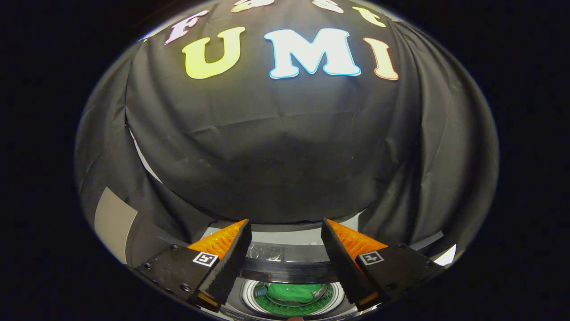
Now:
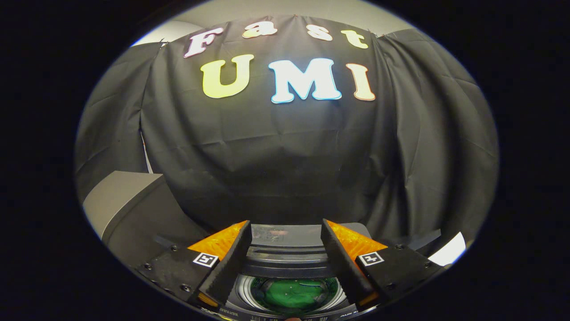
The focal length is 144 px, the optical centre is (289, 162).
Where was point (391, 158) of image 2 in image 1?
[409, 149]
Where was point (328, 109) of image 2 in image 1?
[343, 86]
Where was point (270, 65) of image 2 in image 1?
[266, 35]
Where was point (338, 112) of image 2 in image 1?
[356, 91]
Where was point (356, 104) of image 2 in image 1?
[377, 83]
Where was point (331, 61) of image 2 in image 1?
[346, 33]
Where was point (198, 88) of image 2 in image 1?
[181, 71]
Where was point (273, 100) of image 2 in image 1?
[272, 75]
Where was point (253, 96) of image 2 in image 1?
[246, 72]
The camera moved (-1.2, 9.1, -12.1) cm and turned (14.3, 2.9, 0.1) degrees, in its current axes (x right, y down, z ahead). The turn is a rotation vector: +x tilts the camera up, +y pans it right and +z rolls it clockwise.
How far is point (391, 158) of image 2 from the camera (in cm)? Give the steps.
Match in image 1: (409, 149)
Lens distortion: too large to triangulate
Depth ≈ 71.2 cm
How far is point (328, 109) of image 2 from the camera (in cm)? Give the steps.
Match in image 1: (343, 86)
Lens distortion: too large to triangulate
Depth ≈ 67.7 cm
